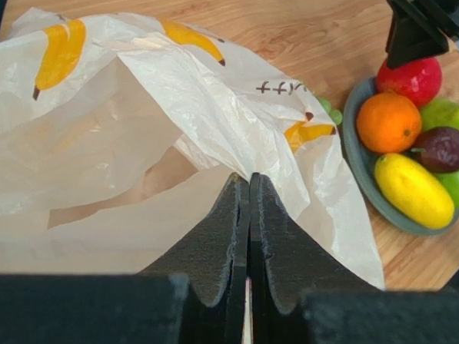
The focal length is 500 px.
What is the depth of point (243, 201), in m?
0.122
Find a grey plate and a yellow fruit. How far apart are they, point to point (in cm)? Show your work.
Grey plate: pixel (363, 158), depth ≈ 60.5 cm
Yellow fruit: pixel (410, 187), depth ≈ 56.4 cm
Offset across the image ≈ 5.4 cm
Depth offset = 60.5 - 56.4 = 4.1 cm
Straight-line distance = √(offset across the image² + depth offset²) = √(5.4² + 4.1²) = 6.8 cm
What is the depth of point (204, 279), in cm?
7.5
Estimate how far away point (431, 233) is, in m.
0.614
